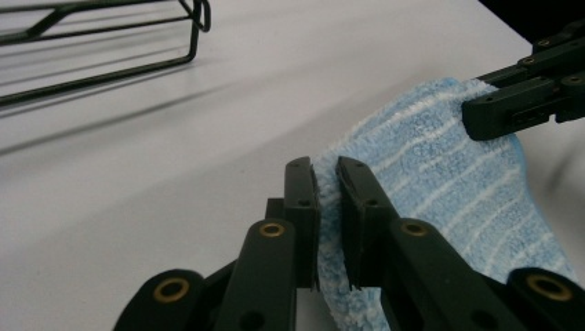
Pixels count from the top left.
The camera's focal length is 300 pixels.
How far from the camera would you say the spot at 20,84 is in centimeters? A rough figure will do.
15
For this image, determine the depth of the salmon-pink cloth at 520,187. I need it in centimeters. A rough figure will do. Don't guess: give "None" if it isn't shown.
None
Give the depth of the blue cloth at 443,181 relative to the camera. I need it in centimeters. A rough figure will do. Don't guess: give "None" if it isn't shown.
15
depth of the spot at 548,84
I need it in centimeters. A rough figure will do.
14
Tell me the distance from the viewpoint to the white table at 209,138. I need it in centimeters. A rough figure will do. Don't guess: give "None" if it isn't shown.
16
